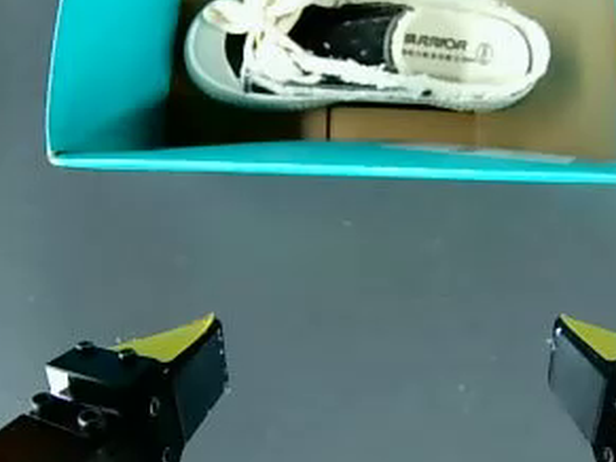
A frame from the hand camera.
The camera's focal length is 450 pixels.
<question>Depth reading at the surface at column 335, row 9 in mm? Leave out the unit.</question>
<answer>275</answer>
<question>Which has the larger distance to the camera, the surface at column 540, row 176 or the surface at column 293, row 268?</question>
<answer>surface at column 293, row 268</answer>
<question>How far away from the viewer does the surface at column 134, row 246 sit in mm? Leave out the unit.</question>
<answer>391</answer>
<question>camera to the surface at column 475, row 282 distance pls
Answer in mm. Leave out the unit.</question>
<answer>341</answer>
